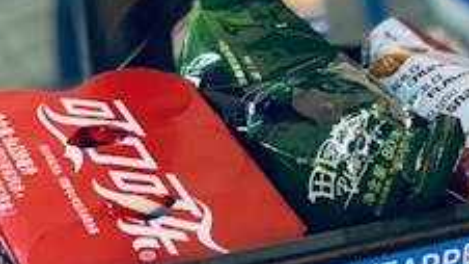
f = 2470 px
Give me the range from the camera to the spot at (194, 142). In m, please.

1.38

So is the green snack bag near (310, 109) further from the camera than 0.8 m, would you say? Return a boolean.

true

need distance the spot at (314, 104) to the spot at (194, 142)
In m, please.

0.07

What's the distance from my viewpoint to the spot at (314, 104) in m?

1.36

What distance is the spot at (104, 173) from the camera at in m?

1.33

